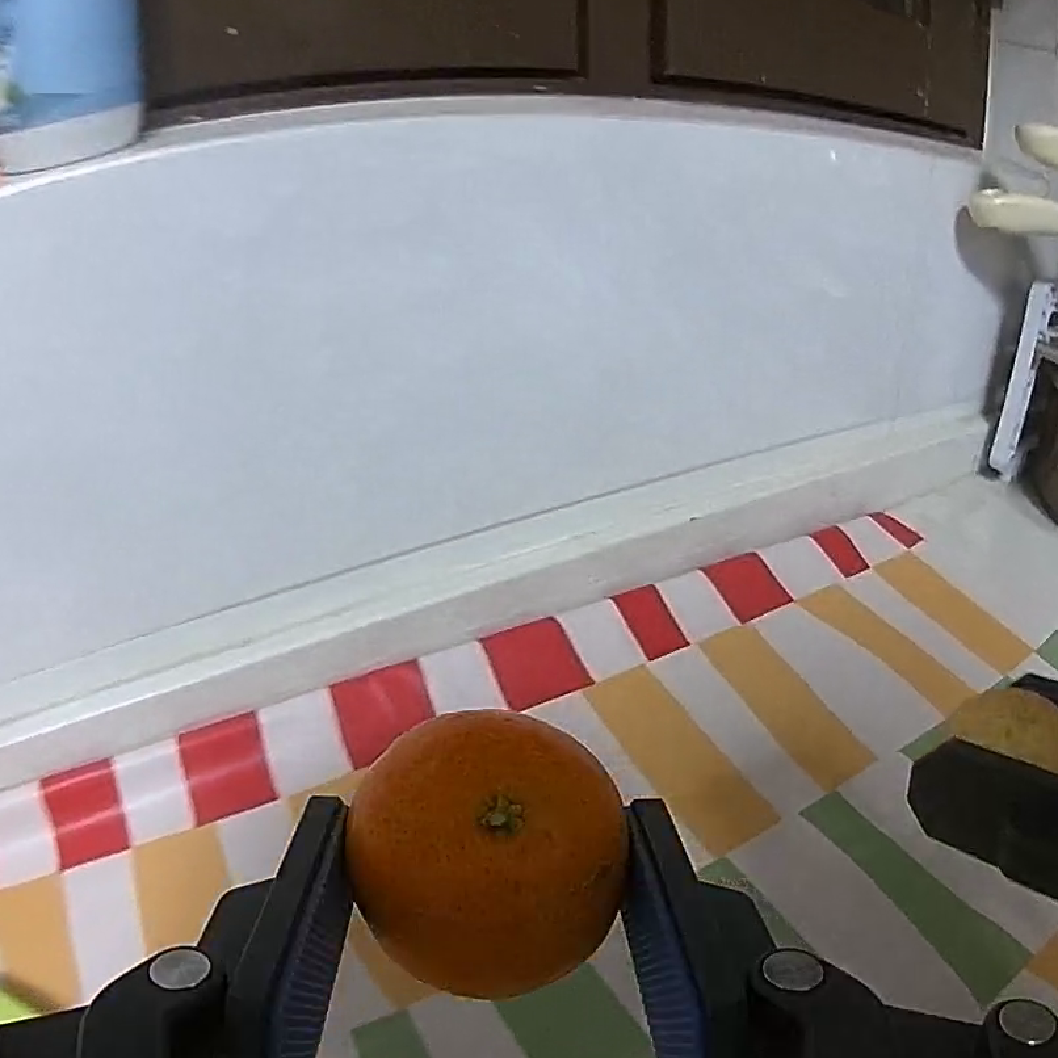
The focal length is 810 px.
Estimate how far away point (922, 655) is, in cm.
38.5
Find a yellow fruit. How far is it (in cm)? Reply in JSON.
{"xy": [1015, 721], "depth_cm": 12.5}
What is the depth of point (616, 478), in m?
0.397
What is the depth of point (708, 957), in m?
0.083
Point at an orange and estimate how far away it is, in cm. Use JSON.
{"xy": [482, 827], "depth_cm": 10.2}
